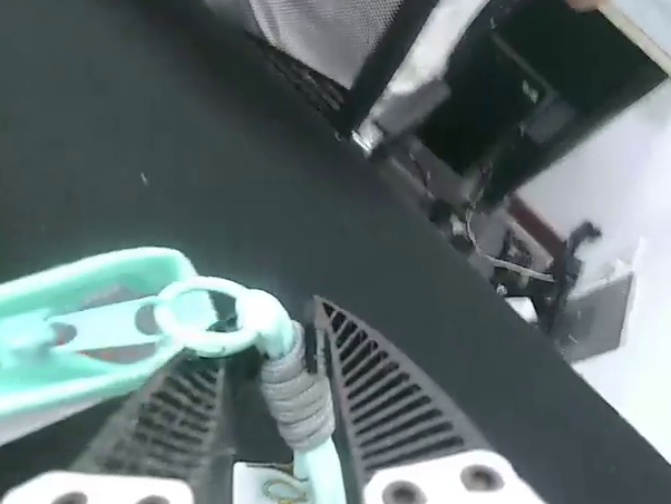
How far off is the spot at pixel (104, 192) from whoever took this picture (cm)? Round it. It's about 34 cm away.
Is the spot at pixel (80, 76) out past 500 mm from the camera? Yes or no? no
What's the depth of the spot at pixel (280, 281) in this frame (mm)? I'd estimate 363 mm.
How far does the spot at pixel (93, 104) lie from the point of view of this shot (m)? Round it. Roughly 0.37 m.
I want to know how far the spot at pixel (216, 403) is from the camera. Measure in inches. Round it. 4 in from the camera.
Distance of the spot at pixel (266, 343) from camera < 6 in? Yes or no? yes
